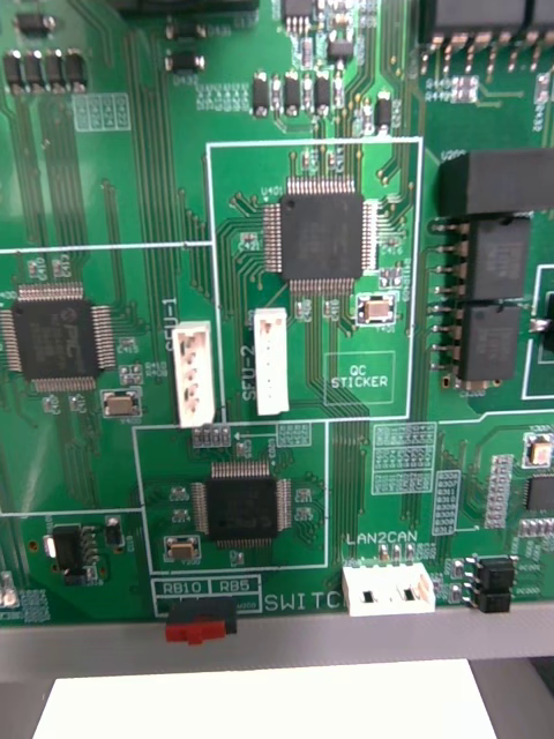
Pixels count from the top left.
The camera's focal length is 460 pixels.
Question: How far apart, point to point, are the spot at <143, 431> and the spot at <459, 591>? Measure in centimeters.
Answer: About 5.4 centimeters.

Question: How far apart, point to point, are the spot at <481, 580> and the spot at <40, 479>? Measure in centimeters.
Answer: About 6.7 centimeters.

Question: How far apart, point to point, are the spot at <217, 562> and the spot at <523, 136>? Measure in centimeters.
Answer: About 6.9 centimeters.

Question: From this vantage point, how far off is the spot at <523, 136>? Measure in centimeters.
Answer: The spot at <523, 136> sits about 5.3 centimeters away.

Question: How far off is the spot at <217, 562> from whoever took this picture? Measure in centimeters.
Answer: It's about 6.7 centimeters away.

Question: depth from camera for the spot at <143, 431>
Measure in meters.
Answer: Roughly 0.061 meters from the viewpoint.

